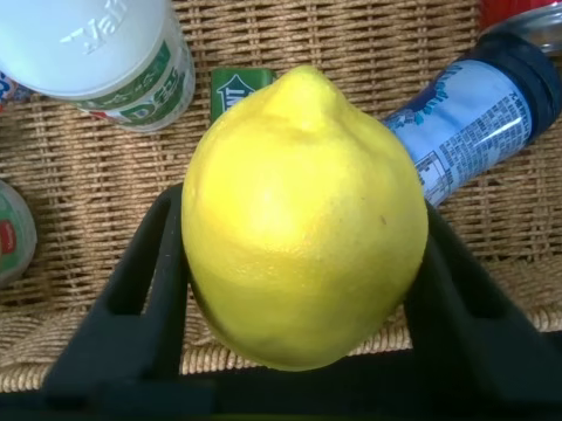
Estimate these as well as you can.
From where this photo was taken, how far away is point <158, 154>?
Seen from the camera, point <158, 154> lies at a depth of 19.5 cm.

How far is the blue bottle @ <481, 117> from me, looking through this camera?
From where the picture was taken, the blue bottle @ <481, 117> is about 15.8 cm away.

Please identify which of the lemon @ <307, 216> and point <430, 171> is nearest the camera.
Between point <430, 171> and the lemon @ <307, 216>, the nearer to the camera turns out to be the lemon @ <307, 216>.

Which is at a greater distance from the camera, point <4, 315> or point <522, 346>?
Out of point <4, 315> and point <522, 346>, the one further from the camera is point <4, 315>.

